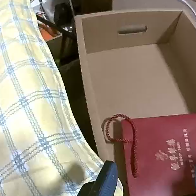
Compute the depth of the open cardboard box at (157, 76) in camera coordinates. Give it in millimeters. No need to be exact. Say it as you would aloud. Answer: four hundred twenty-one millimetres
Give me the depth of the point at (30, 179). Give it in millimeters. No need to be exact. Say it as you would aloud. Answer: one hundred forty-seven millimetres
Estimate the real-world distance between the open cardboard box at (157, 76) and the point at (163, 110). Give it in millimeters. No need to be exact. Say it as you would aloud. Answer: eighty-six millimetres
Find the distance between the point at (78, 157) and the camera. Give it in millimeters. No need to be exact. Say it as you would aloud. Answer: one hundred eighty millimetres
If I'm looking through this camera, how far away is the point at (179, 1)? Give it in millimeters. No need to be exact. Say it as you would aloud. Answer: five hundred forty-six millimetres
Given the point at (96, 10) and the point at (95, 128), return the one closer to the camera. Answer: the point at (95, 128)
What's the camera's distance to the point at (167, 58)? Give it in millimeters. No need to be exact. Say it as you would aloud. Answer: four hundred forty-seven millimetres
